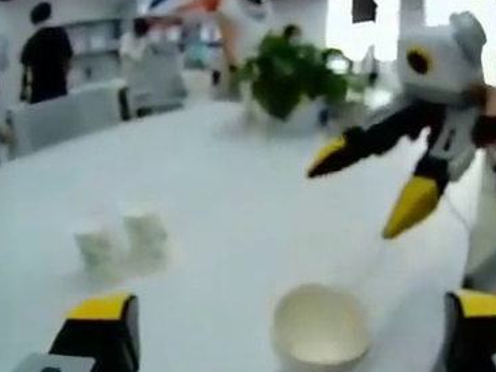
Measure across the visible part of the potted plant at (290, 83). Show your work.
True size ≈ 28.9 cm
Opposite edges: (260, 110), (330, 48)
Size in pixels = √((330 − 260)² + (110 − 48)²) = 94 px
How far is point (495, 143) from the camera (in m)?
0.21
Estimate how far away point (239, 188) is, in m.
0.58
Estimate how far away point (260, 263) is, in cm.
38.3
